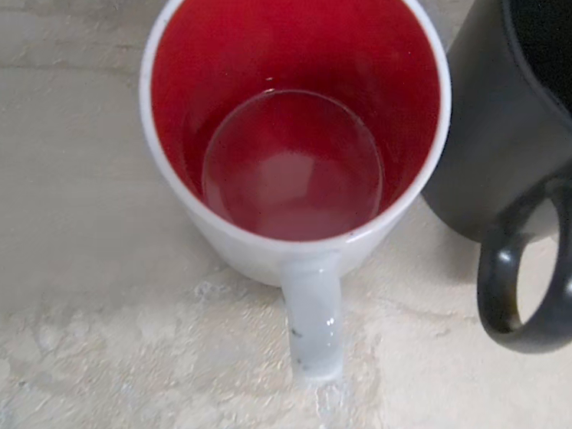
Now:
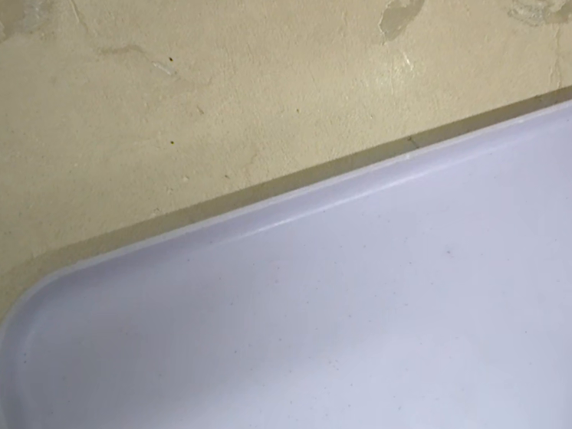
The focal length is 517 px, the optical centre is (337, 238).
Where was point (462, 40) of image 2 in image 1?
out of view
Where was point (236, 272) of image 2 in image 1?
out of view
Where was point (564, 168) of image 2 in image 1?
out of view
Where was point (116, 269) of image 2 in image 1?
out of view
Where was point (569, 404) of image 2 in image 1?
out of view
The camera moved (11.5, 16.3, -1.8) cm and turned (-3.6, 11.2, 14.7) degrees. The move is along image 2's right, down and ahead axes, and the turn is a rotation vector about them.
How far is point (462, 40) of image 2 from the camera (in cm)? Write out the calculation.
Match in image 1: out of view, so can't triangulate
Depth ≈ 26.7 cm
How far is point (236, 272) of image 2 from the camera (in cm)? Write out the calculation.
Match in image 1: out of view, so can't triangulate
Depth ≈ 21.4 cm
